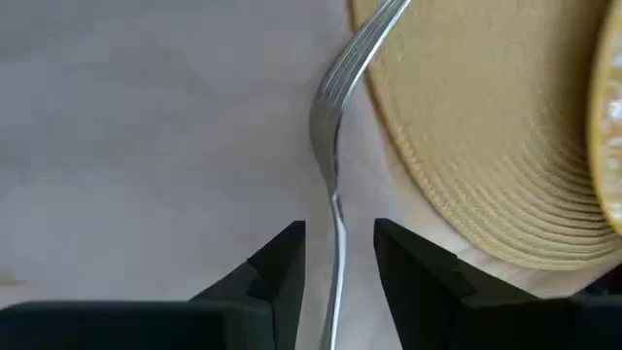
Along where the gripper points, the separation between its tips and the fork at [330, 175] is 0.031 metres.
